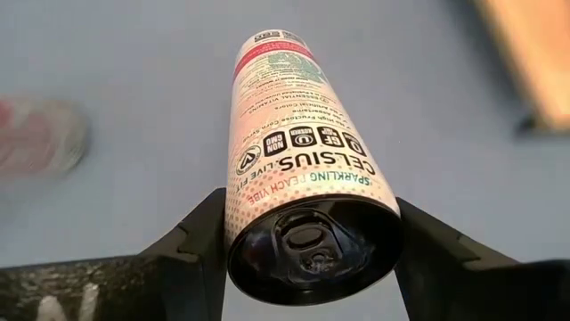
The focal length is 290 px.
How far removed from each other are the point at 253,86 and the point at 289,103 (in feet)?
0.084

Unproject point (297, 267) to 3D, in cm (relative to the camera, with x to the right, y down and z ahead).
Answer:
(0.3, 3.2, 8.9)

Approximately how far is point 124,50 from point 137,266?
0.902 feet

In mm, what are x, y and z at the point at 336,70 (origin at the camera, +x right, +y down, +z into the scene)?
(48, -91, 289)

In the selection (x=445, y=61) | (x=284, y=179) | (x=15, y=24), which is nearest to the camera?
(x=284, y=179)

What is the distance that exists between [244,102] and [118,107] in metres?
0.199

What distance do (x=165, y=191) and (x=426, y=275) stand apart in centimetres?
24.5

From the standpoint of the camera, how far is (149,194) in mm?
268

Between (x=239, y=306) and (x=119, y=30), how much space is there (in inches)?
11.09

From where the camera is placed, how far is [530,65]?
264 millimetres

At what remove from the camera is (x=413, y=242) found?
8.5 centimetres

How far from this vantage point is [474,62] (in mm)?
309

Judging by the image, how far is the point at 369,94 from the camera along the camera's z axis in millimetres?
295

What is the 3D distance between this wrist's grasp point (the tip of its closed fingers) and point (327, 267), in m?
0.023

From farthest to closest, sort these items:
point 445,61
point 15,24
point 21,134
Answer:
1. point 445,61
2. point 15,24
3. point 21,134

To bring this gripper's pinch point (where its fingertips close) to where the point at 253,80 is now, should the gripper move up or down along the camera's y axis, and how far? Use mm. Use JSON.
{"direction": "up", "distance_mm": 54}

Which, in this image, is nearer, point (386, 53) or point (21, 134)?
point (21, 134)

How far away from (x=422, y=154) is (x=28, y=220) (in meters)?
0.381

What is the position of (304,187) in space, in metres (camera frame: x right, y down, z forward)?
(0.004, 0.007, 0.076)

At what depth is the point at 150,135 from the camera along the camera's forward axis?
0.267 metres

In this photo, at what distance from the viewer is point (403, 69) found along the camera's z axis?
299 mm

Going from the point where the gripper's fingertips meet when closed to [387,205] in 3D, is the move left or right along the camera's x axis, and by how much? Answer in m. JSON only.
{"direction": "right", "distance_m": 0.017}

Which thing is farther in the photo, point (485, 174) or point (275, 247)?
point (485, 174)

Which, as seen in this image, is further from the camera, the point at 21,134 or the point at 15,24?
the point at 15,24

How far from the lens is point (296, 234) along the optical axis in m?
0.081

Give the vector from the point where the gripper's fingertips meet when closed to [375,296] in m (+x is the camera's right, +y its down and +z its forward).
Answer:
(0.081, 0.122, 0.193)

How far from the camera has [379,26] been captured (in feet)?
0.964
